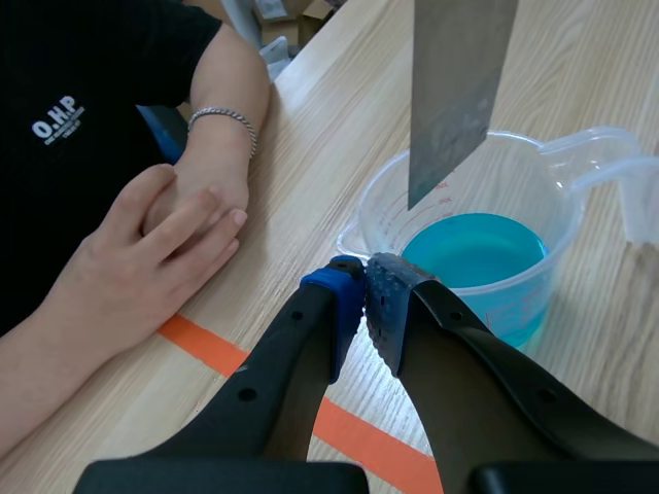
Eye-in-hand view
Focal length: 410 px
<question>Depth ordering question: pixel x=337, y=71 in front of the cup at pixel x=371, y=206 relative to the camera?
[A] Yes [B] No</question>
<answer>[B]</answer>
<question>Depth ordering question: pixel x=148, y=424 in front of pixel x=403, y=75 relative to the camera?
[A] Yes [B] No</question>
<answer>[A]</answer>
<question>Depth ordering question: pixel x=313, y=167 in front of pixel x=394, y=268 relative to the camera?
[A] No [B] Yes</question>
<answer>[A]</answer>
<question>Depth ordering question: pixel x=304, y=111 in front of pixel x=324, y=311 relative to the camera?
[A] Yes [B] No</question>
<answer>[B]</answer>
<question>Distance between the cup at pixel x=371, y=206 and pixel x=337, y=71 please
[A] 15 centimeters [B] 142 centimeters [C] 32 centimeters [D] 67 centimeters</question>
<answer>[C]</answer>
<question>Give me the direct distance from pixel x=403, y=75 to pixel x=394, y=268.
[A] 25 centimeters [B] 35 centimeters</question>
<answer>[B]</answer>
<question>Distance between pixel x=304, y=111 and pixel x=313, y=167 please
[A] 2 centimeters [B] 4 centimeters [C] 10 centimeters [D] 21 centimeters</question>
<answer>[C]</answer>
